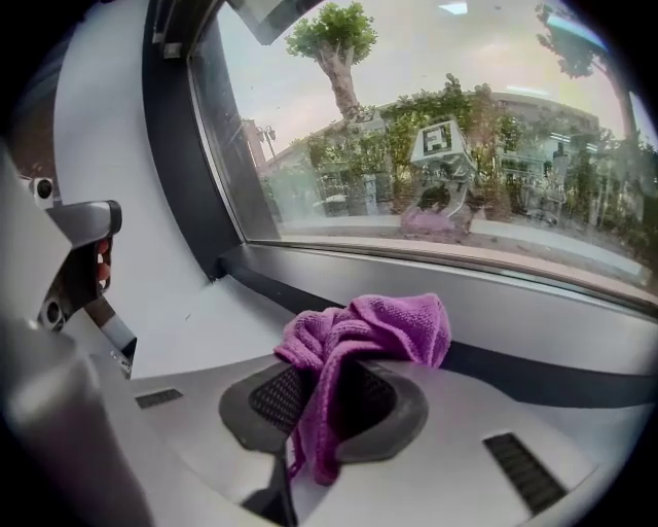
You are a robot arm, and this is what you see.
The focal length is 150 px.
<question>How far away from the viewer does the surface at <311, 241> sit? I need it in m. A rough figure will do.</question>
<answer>0.23</answer>
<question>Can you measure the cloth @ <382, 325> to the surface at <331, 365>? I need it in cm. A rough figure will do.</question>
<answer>4</answer>
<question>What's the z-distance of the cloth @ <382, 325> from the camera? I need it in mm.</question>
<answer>87</answer>
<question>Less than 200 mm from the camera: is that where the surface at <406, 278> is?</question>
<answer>yep</answer>
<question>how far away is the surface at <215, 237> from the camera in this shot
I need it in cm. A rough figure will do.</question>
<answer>32</answer>
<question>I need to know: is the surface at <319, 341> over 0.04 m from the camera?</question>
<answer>yep</answer>
